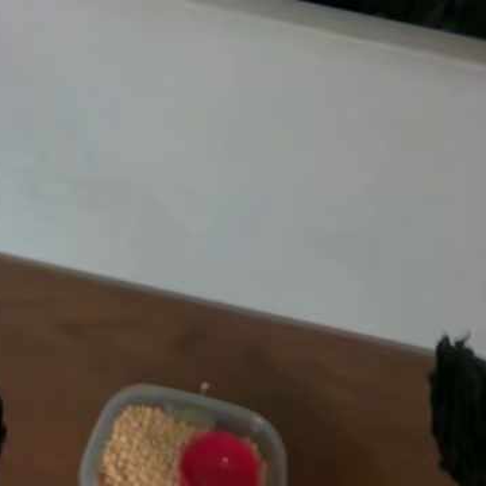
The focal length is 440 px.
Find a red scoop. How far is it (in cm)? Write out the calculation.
Location: (220, 459)
Endpoints: (181, 459), (257, 459)
Apparent size = 257 - 181 = 76 px
Real size ≈ 6.4 cm
Depth = focal length * real size / apparent size = 440 * 6.4 / 76 = 37.1 cm
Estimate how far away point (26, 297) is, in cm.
56.3
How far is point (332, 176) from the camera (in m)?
0.511
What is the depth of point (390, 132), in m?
0.482
